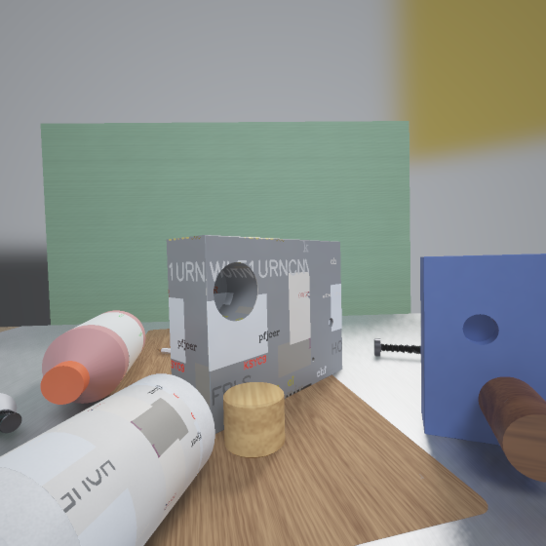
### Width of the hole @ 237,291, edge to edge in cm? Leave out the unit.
4.6

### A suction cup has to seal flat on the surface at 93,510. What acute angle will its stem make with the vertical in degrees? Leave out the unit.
58

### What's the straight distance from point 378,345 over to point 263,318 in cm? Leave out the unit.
20.2

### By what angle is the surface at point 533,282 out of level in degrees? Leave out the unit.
90

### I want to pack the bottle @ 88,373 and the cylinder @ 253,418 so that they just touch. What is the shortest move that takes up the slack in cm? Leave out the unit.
11.5

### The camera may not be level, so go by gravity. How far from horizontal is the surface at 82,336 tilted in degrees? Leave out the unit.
35

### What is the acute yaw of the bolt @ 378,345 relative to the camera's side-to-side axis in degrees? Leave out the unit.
19

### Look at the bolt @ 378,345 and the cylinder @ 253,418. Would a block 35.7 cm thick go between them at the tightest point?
nope

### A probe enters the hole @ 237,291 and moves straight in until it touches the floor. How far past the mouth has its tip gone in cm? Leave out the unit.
4.0

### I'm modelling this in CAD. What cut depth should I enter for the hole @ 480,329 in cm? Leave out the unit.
0.9

